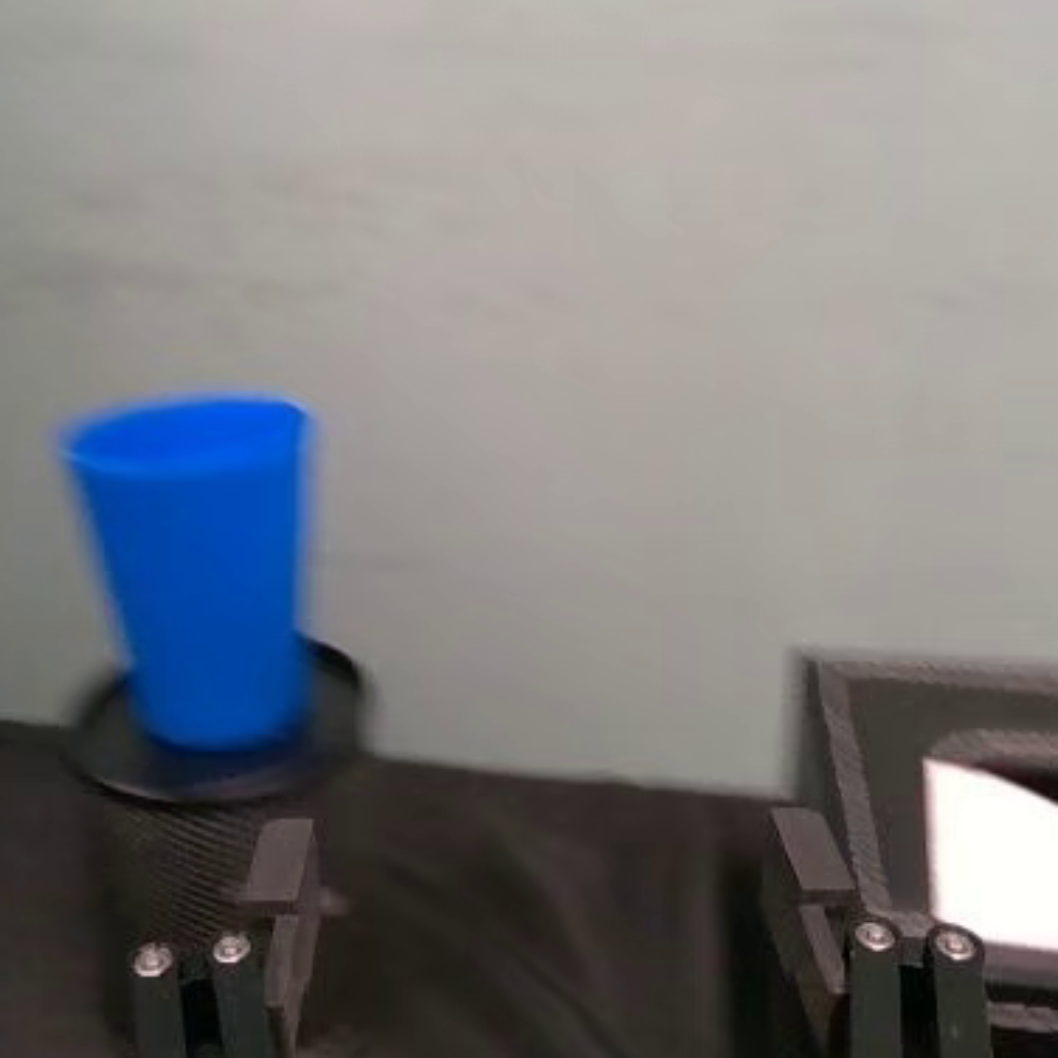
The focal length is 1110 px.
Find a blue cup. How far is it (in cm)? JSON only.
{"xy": [192, 482], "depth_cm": 25.8}
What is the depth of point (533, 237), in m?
0.661
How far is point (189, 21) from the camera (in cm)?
65.3
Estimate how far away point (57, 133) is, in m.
0.691
